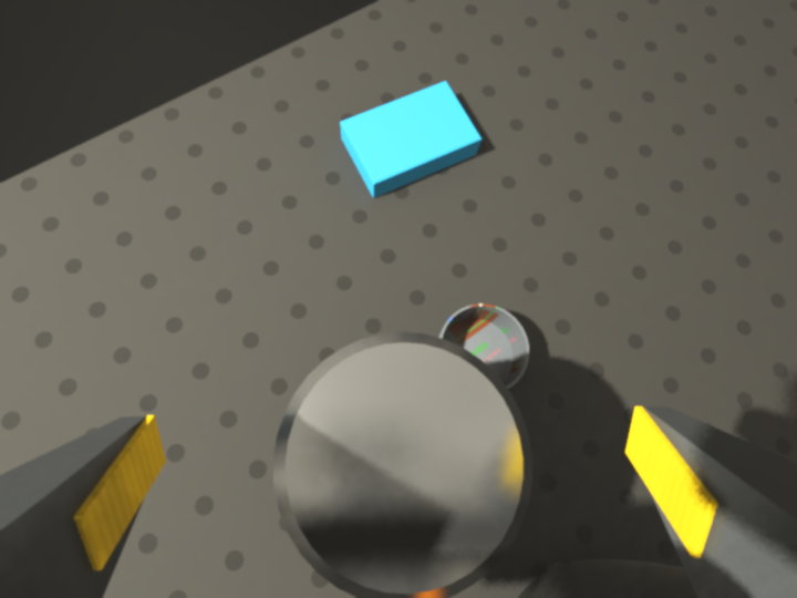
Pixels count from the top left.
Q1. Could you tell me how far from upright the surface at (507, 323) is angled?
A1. 2 degrees.

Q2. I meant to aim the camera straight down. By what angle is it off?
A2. 17 degrees.

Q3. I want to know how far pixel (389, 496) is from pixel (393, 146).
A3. 7.6 inches.

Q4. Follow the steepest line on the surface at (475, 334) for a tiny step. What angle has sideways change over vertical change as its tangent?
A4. 90 degrees.

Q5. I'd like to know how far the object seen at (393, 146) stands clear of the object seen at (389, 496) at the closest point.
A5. 4.0 inches.

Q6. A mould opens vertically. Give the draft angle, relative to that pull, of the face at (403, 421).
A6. 90 degrees.

